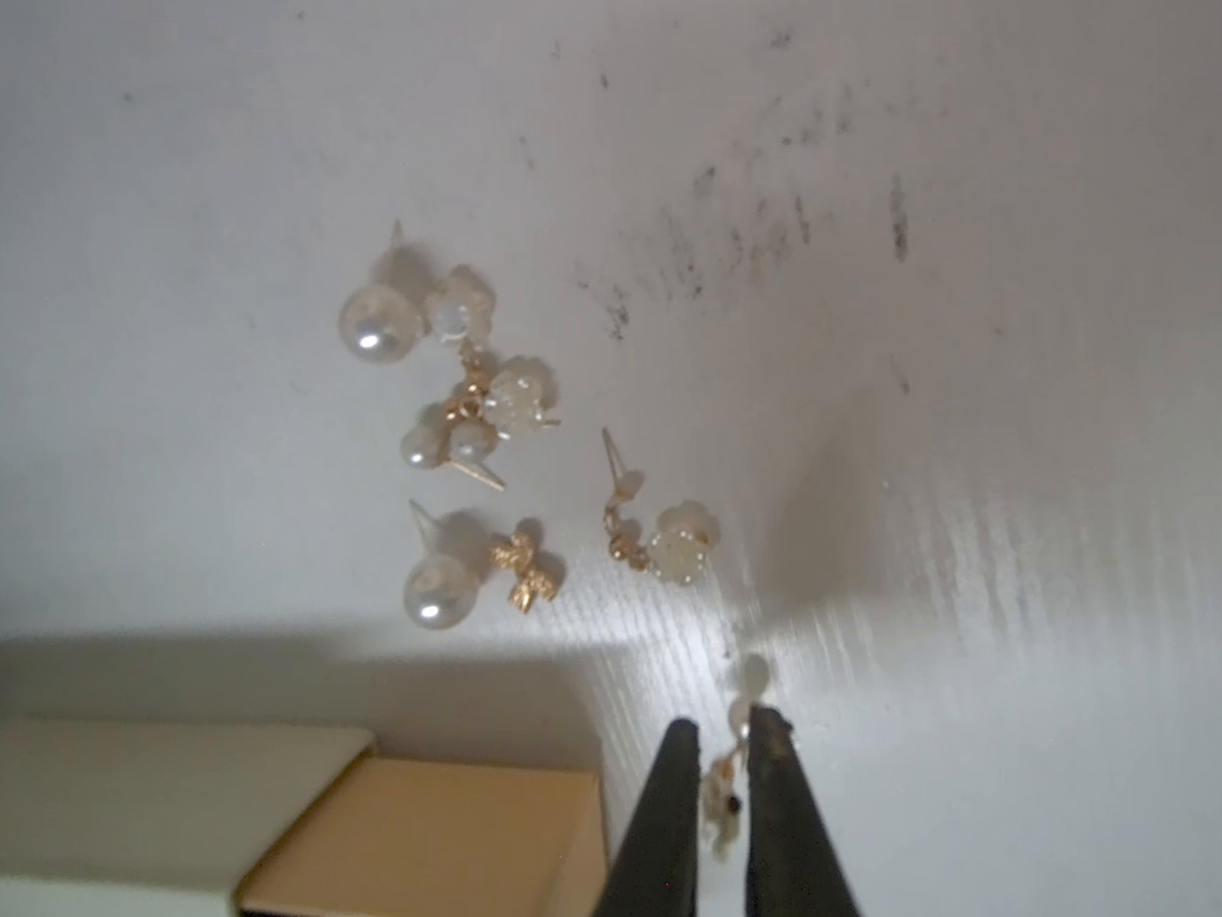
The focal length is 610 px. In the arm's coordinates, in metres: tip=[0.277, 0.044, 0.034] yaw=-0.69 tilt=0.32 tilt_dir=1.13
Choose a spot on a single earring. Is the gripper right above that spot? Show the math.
Single earring: pixel (724, 794)
Going straight down, the gripper lands at: (717, 665)
Gap right in the image ≈ 0.002 m
Gap up in the image ≈ -0.026 m
Image right, in the arm's axes = (cos(yaw), sin(yaw)) = (cos(-0.69), sin(-0.69)) = (0.771, -0.637)
Image up, in the arm's axes = (-sin(yaw), cos(yaw)) = (0.637, 0.771)
Move = gap right × image right + gap up × image up = 0.002 × (0.771, -0.637) + (-0.026) × (0.637, 0.771) = (-0.015, -0.021) m
New position = tip + move = (0.277, 0.044) + (-0.015, -0.021) = (0.262, 0.023) m
Distance to move = √((-0.015)² + (-0.021)²) = 0.026 m
Lined up (within 0.02 m)? 0.026 ≥ 0.02, so no
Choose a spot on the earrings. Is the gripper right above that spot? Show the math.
Earrings: pixel (480, 430)
Going straight down, the gripper lands at: (717, 665)
Gap right in the image ≈ -0.044 m
Gap up in the image ≈ 0.044 m
Image right, in the arm's axes = (cos(yaw), sin(yaw)) = (cos(-0.69), sin(-0.69)) = (0.771, -0.637)
Image up, in the arm's axes = (-sin(yaw), cos(yaw)) = (0.637, 0.771)
Move = gap right × image right + gap up × image up = -0.044 × (0.771, -0.637) + 0.044 × (0.637, 0.771) = (-0.006, 0.062) m
New position = tip + move = (0.277, 0.044) + (-0.006, 0.062) = (0.271, 0.106) m
Distance to move = √((-0.006)² + 0.062²) = 0.062 m
Lined up (within 0.02 m)? 0.062 ≥ 0.02, so no
